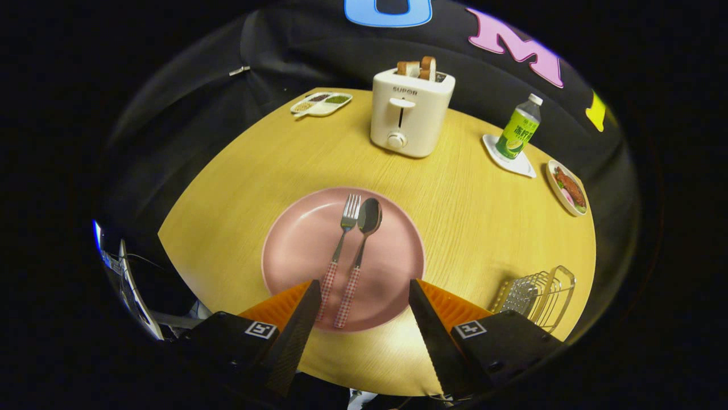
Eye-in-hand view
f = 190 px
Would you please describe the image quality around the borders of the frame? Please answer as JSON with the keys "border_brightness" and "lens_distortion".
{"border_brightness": "very dark", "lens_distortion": "strong, fisheye-like curvature"}
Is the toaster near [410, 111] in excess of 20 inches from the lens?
no
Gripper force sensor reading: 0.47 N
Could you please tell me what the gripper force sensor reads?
0.47 N
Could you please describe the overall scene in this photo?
A light wooden table is set against a dark backdrop with large colourful letters on it. On the table are a pink plate holding a fork and a spoon, a white toaster with bread in it, a green-labelled bottle, a dish of food, a divided dish and a wire rack. The jaws of a gripper reach in from the bottom of the view.
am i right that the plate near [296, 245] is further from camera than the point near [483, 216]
no
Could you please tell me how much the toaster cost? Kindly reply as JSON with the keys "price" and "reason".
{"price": null, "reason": "The price cannot be told from the photo."}
